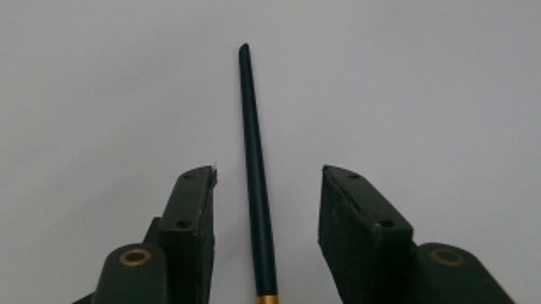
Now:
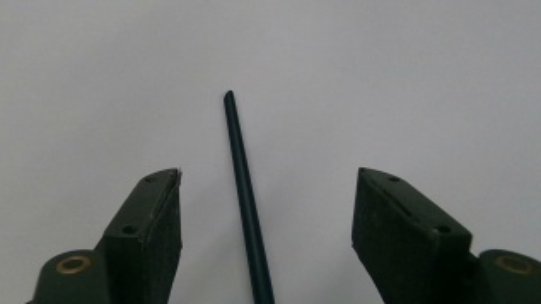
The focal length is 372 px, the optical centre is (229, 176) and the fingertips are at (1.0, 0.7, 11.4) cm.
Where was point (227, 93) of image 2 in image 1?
[243, 45]
